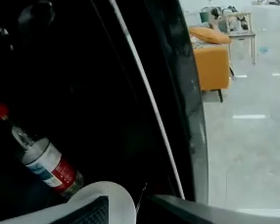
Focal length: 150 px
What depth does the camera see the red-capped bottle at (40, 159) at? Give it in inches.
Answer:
8.0in, roughly.
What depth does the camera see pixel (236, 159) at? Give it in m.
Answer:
Looks like 0.932m.
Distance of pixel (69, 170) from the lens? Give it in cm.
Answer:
That's 24.8cm.
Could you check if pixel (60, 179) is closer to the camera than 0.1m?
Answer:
Nope
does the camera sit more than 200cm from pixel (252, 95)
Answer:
Nope
